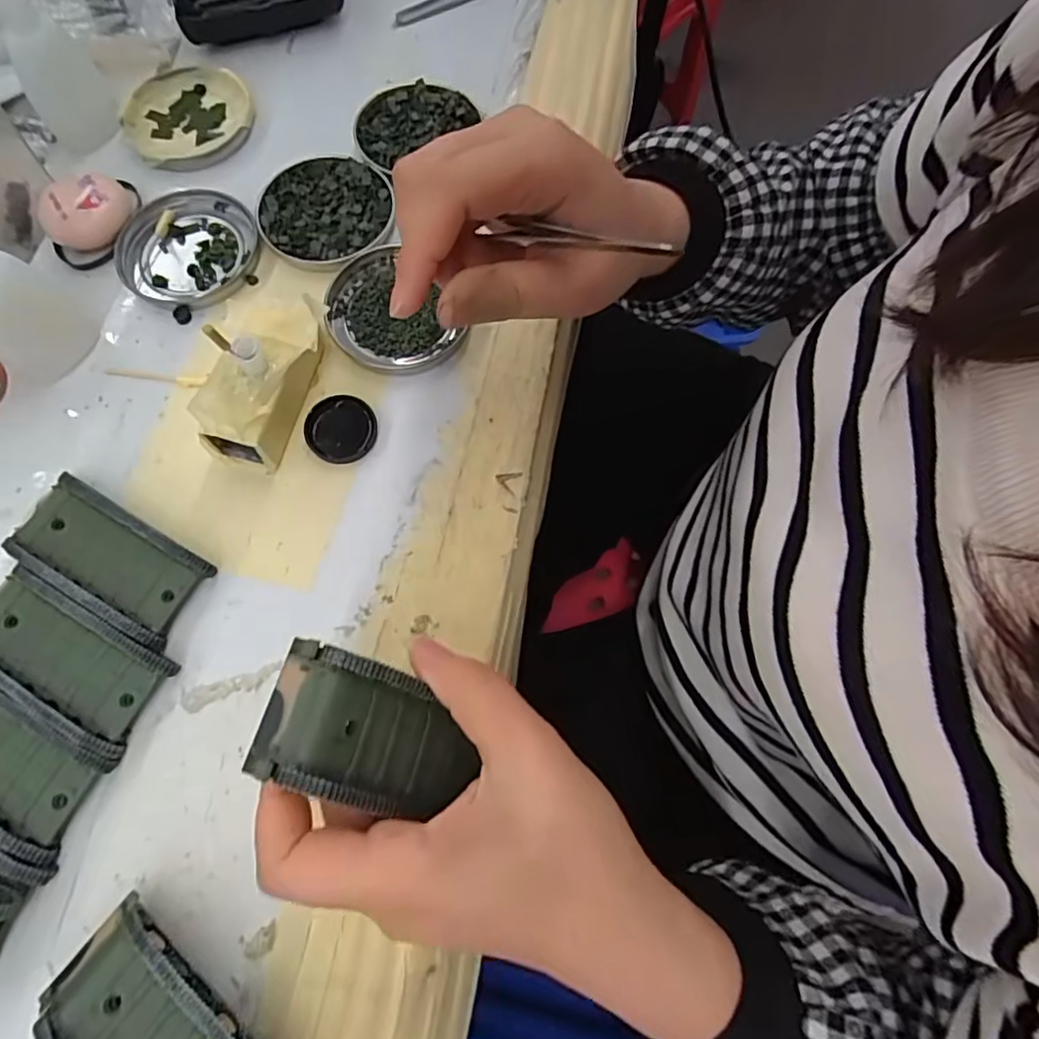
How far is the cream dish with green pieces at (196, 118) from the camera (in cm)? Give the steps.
Edges: (121, 118), (254, 118)
Physical span ~ 8.5 cm
Span in the image = 254 - 121 = 133 px
Focal length ~ 610 px
Depth = focal length * physical span / span in the image = 610 * 8.5 / 133 = 39.0 cm
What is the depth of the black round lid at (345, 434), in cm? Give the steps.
Edges: (302, 430), (378, 430)
Physical span ~ 3.9 cm
Span in the image = 378 - 302 = 76 px
Depth = focal length * physical span / span in the image = 610 * 3.9 / 76 = 31.3 cm
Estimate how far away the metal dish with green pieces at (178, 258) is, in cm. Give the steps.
Edges: (114, 251), (260, 251)
Physical span ~ 8.4 cm
Span in the image = 260 - 114 = 146 px
Depth = focal length * physical span / span in the image = 610 * 8.4 / 146 = 35.1 cm
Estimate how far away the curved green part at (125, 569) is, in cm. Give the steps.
Edges: (37, 504), (185, 604)
Physical span ~ 8.3 cm
Span in the image = sqrt((185 - 37)**2 + (604 - 504)**2) = 179 px
Depth = focal length * physical span / span in the image = 610 * 8.3 / 179 = 28.3 cm
